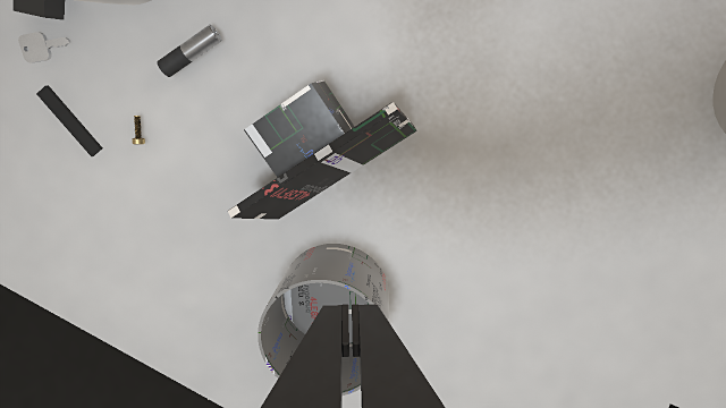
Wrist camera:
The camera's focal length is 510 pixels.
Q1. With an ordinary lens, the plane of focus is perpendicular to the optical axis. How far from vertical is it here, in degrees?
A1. 74 deg

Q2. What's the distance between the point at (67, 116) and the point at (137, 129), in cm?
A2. 5.9 cm

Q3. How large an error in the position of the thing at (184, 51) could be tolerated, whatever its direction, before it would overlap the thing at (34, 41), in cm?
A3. 7.2 cm

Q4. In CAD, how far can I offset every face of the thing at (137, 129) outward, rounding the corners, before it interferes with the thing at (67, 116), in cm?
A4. 2.9 cm

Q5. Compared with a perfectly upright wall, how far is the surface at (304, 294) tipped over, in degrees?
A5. 90 deg

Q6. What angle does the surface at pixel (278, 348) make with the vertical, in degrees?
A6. 1 deg

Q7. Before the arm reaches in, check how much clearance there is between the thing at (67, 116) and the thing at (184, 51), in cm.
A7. 8.5 cm

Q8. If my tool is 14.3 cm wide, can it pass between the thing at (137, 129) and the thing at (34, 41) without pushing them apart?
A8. no

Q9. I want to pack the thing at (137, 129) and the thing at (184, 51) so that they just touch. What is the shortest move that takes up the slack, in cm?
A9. 4.1 cm

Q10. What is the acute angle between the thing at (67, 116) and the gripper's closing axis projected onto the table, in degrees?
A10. 53 deg

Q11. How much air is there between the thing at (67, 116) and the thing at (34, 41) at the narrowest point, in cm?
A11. 1.8 cm

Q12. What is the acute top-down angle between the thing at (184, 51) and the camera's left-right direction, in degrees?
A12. 32 deg

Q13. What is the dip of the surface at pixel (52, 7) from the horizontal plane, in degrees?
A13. 90 deg

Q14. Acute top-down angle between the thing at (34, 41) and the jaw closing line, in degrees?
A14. 9 deg

